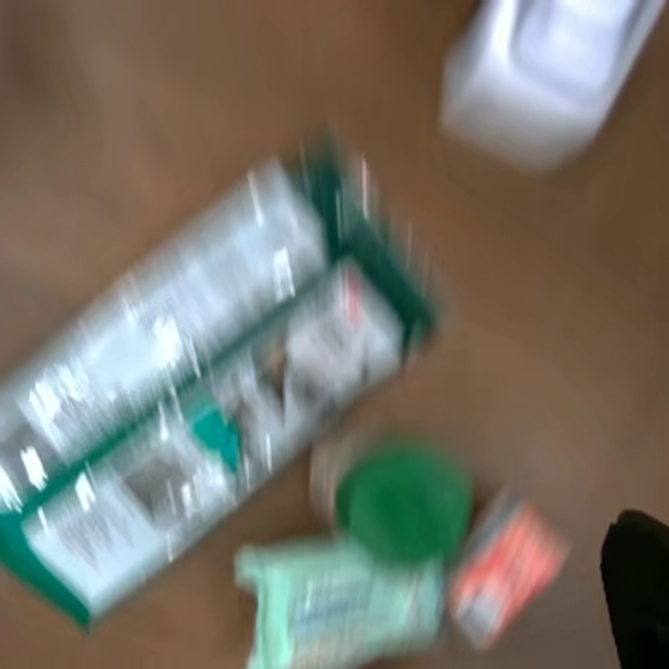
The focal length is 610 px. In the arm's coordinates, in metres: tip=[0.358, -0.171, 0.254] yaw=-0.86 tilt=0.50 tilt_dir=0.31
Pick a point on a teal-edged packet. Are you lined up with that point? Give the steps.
Teal-edged packet: pixel (175, 396)
Spot straight below the gripper: (205, 394)
Gap right in the picture ≈ -0.017 m
Gap up in the picture ≈ -0.001 m
Picture right, in the arm's axes = (cos(yaw), sin(yaw)) = (cos(-0.86), sin(-0.86)) = (0.652, -0.758)
Picture up, in the arm's axes = (-sin(yaw), cos(yaw)) = (0.758, 0.652)
Move = gap right × picture right + gap up × picture up = -0.017 × (0.652, -0.758) + (-0.001) × (0.758, 0.652) = (-0.012, 0.012) m
New position = tip + move = (0.358, -0.171) + (-0.012, 0.012) = (0.346, -0.159) m
Distance to move = √((-0.012)² + 0.012²) = 0.017 m
Lined up (within 0.02 m)? 0.017 < 0.02, so yes
